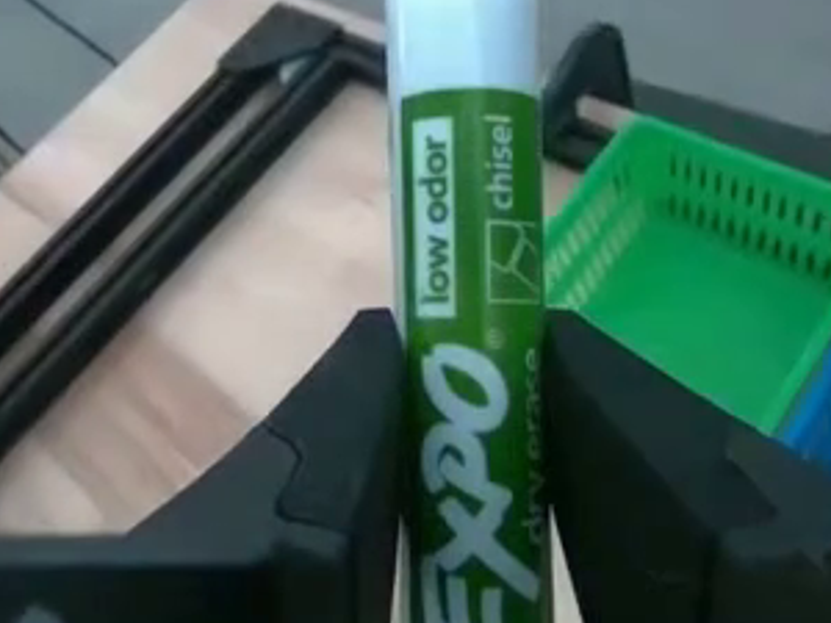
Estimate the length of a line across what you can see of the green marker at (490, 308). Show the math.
Actual size ≈ 1.5 cm
Endpoints: (398, 311), (542, 307)
Size in the image = sqrt((542 - 398)^2 + (311 - 307)^2) = 144 px
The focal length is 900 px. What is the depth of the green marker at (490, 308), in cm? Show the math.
Depth = focal length * actual size / size in the image = 900 * 1.5 / 144 = 9.4 cm
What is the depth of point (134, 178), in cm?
52.5
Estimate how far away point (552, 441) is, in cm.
9.5
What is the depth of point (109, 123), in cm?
59.4
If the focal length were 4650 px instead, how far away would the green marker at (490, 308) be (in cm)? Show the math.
Depth = focal length * actual size / size in the image = 4650 * 1.5 / 144 = 48.4 cm
